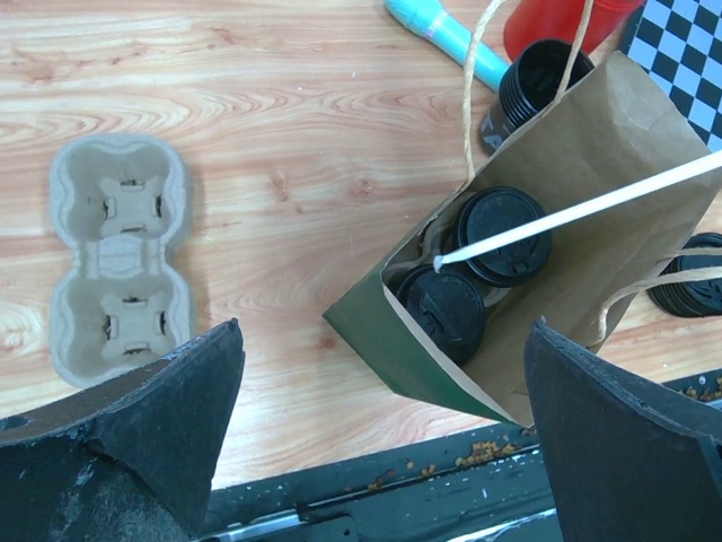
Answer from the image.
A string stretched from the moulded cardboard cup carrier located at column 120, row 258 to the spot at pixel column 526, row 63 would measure 0.41 m.
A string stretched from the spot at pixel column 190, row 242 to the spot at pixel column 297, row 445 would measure 0.23 m.
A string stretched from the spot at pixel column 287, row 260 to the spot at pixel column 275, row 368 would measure 0.11 m.
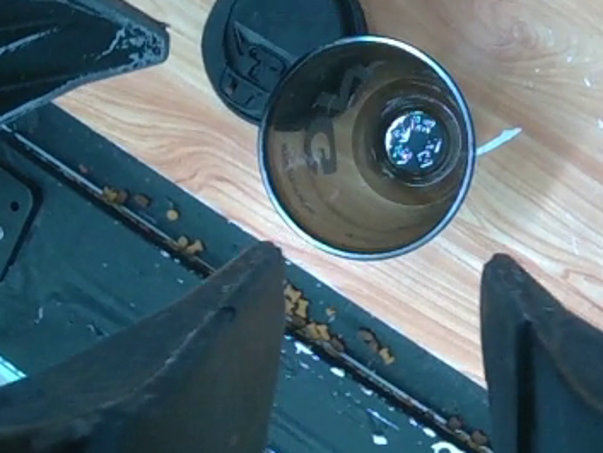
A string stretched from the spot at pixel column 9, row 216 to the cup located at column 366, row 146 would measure 0.23 m.
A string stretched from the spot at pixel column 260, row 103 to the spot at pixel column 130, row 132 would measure 0.09 m.
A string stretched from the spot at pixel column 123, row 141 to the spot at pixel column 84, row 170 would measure 0.05 m.
